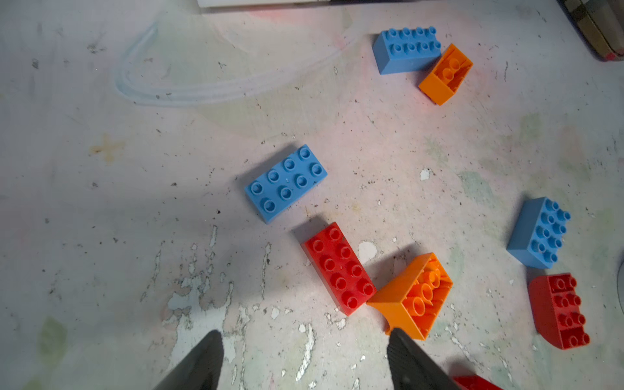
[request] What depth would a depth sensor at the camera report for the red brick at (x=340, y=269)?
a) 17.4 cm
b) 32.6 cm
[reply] a
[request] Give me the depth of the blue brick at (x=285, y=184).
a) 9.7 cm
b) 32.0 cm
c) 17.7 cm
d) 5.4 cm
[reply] c
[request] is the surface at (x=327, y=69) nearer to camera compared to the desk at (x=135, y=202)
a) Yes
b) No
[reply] b
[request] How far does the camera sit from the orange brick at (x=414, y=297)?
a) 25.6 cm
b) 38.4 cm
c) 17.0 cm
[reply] c
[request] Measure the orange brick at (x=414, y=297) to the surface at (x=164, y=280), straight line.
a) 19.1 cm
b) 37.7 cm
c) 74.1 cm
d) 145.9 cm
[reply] a
